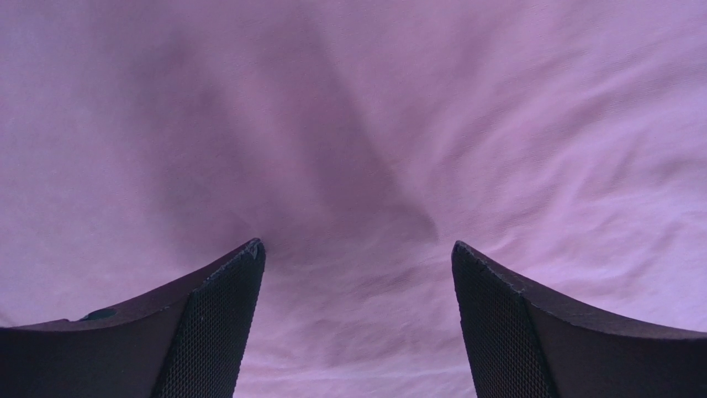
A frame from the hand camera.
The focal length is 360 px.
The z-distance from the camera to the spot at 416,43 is five inches.
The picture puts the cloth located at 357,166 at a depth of six inches.
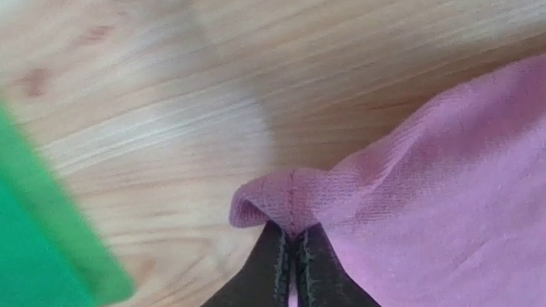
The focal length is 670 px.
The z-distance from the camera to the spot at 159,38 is six inches.
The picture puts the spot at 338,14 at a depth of six inches.
